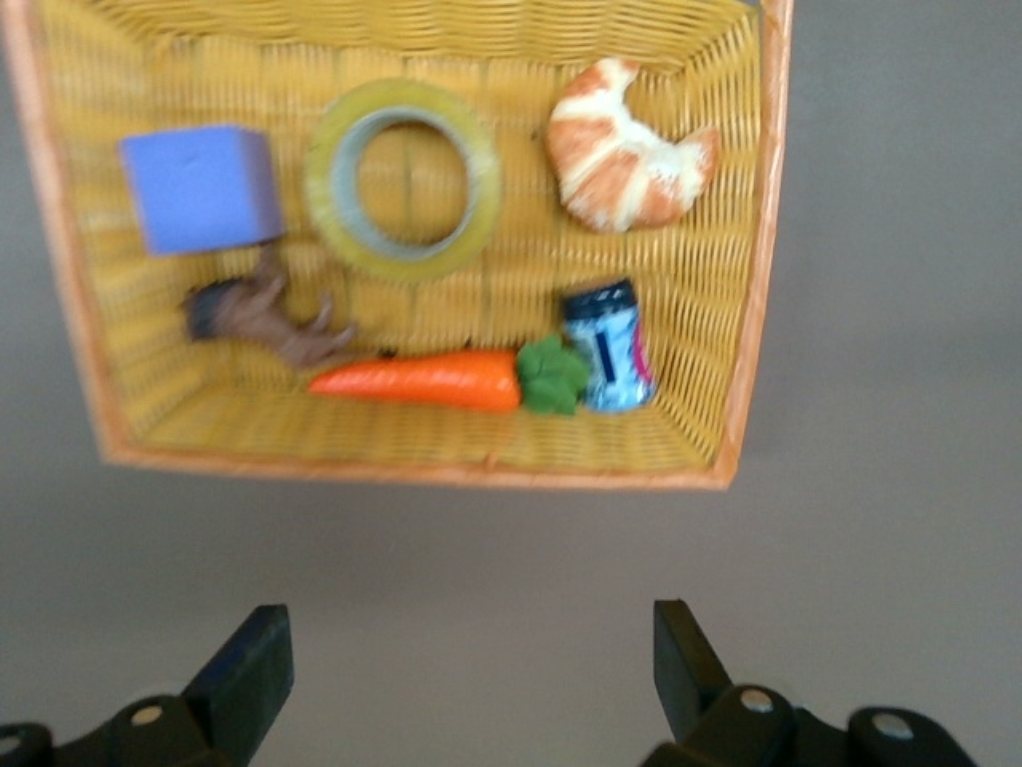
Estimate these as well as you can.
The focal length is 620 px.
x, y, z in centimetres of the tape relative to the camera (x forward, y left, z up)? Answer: [34.0, 8.4, 15.1]
